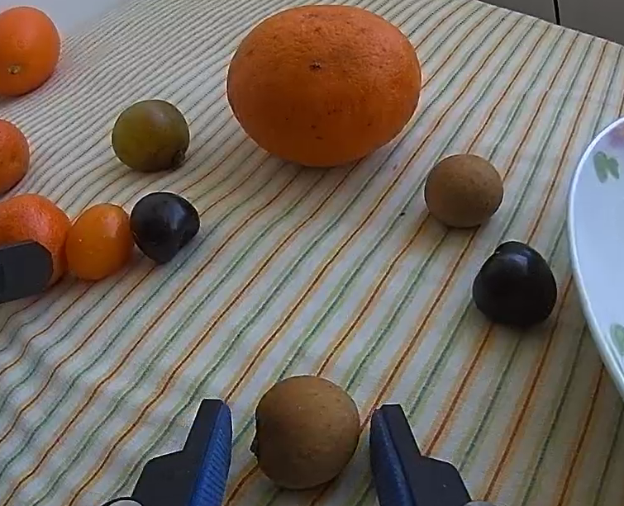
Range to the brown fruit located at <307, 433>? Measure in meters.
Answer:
Depth: 0.105m.
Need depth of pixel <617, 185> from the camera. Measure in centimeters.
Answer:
Roughly 14.1cm.
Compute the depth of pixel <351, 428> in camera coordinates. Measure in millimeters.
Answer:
Maybe 108mm.
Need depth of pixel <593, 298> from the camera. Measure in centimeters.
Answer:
Maybe 10.8cm.
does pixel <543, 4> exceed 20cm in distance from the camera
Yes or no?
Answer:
Yes
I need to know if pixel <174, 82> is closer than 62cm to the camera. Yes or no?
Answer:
Yes
